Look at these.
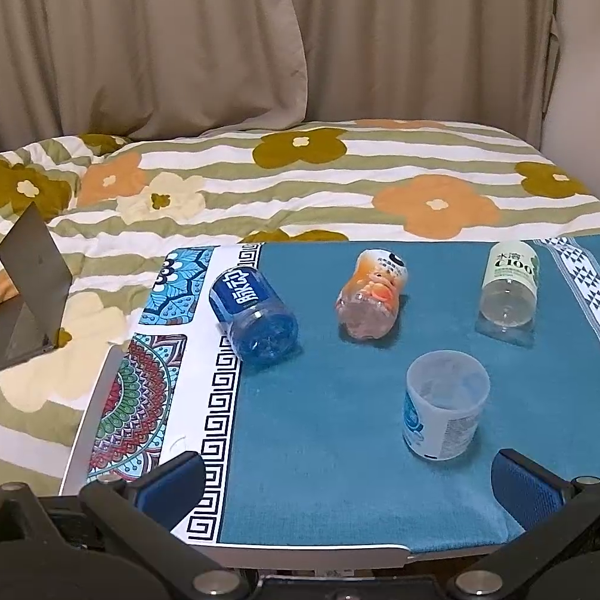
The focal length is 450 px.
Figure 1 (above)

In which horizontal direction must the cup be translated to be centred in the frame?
left
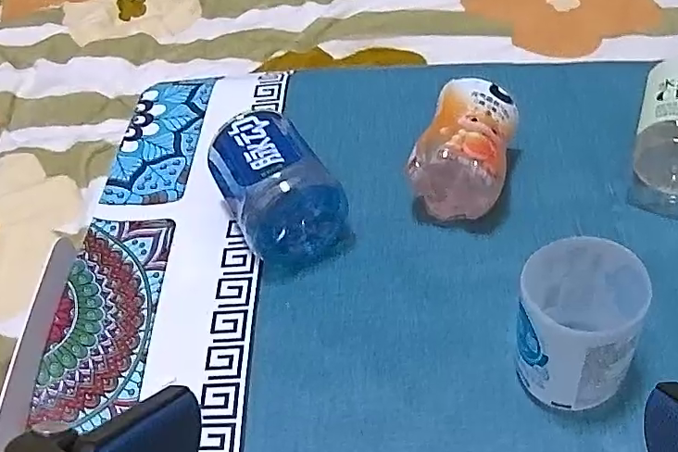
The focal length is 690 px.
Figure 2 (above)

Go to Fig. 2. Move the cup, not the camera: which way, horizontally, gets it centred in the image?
left
